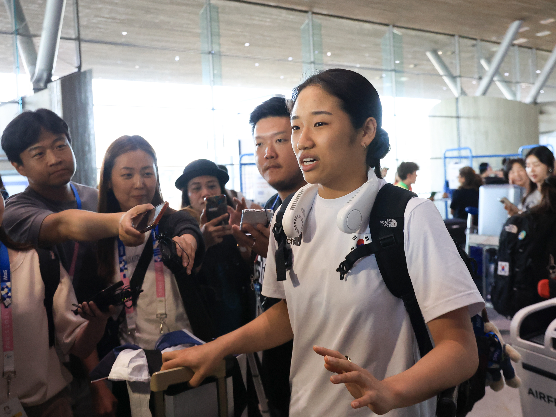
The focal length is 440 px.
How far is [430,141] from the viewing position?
12.2 m

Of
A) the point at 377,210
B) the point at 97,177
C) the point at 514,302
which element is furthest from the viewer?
the point at 97,177

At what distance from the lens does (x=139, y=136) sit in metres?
1.75

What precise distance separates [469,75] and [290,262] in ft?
43.1

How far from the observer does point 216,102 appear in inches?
334

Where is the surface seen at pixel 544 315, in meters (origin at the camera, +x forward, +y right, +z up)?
(1.91, 1.15, -0.46)

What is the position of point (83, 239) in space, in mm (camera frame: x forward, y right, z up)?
(1460, -660, -104)

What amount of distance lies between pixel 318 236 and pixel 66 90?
17.3 ft

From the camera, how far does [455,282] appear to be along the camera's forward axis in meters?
0.89

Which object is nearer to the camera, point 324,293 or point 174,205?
point 324,293

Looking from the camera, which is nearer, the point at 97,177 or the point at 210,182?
the point at 210,182

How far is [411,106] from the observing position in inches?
449

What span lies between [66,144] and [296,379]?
1254mm

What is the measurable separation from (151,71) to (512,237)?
7330 mm

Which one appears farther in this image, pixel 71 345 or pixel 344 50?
pixel 344 50

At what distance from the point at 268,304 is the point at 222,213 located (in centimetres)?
80

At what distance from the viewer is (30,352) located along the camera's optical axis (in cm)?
135

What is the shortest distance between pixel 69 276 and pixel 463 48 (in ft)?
43.0

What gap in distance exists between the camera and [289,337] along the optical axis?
124cm

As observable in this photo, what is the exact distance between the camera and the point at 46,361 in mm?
1394

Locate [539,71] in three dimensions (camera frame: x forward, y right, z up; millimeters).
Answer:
(14108, 8332, 4357)

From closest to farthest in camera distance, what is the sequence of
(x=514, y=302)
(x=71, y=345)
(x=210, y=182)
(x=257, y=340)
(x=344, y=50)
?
(x=257, y=340) < (x=71, y=345) < (x=210, y=182) < (x=514, y=302) < (x=344, y=50)

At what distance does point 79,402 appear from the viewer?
1759 mm
